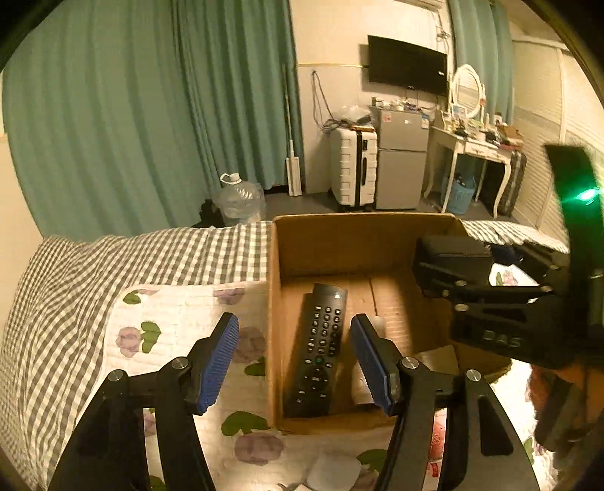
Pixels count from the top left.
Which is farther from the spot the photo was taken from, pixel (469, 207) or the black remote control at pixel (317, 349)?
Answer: pixel (469, 207)
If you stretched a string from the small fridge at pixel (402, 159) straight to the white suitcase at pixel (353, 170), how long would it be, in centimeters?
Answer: 39.0 cm
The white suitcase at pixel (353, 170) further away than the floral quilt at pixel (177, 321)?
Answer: yes
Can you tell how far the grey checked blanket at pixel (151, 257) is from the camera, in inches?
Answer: 14.2 in
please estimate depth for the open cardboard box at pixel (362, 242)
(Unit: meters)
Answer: 0.251 m
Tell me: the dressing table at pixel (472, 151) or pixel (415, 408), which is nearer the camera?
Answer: pixel (415, 408)
